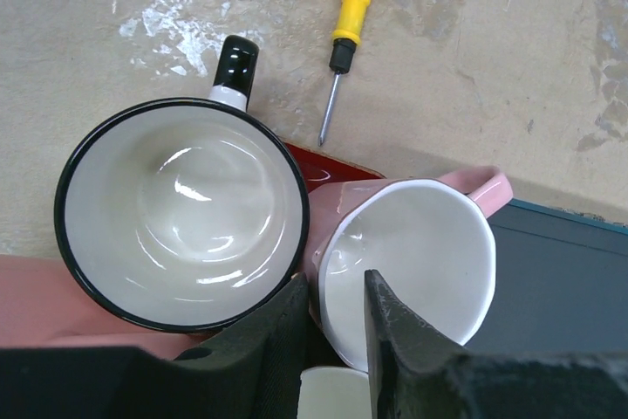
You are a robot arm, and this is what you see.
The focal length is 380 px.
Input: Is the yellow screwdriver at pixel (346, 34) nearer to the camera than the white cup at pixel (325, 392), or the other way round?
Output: The white cup.
